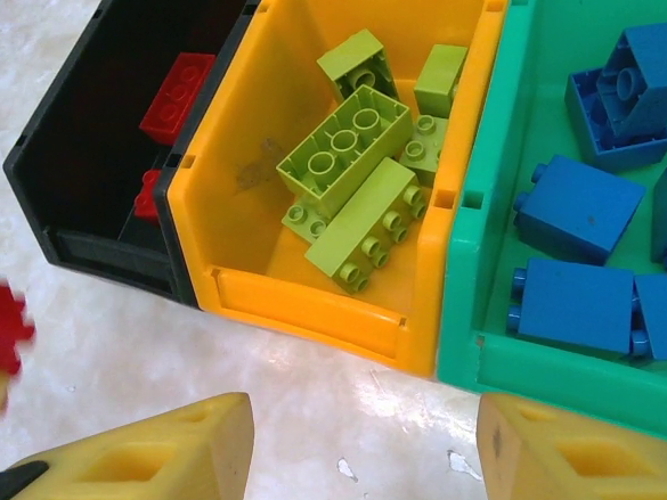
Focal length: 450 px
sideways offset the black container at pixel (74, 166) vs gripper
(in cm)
Looks like 17.2 centimeters left.
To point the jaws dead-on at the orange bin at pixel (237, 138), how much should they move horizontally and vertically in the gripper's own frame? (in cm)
It's 5.9 centimeters left and 2.7 centimeters up.
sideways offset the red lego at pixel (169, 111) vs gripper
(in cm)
Looks like 13.0 centimeters left.
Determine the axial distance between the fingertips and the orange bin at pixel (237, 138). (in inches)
About 5.6 inches, forward only.
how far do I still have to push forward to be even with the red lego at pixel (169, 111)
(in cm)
24.3 centimeters more.
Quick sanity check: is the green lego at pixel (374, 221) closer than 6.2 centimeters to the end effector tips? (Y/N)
N.
